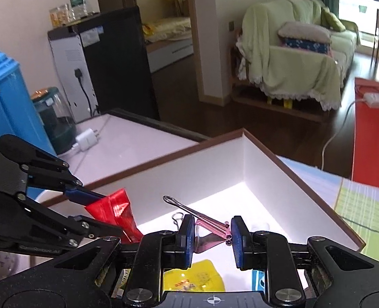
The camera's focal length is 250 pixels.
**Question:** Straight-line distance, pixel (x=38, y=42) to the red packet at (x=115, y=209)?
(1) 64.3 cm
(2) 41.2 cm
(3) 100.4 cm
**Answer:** (3)

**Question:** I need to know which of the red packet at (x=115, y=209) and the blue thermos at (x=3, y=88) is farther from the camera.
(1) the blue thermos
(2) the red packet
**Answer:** (1)

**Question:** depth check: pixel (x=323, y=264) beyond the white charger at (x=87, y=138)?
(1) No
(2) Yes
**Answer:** (1)

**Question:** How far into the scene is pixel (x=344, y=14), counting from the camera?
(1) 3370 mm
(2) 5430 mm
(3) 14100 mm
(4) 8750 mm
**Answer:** (1)

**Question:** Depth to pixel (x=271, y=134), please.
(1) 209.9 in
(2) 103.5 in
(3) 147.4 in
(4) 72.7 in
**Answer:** (4)

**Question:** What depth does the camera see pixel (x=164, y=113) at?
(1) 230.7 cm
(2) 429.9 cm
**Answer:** (1)

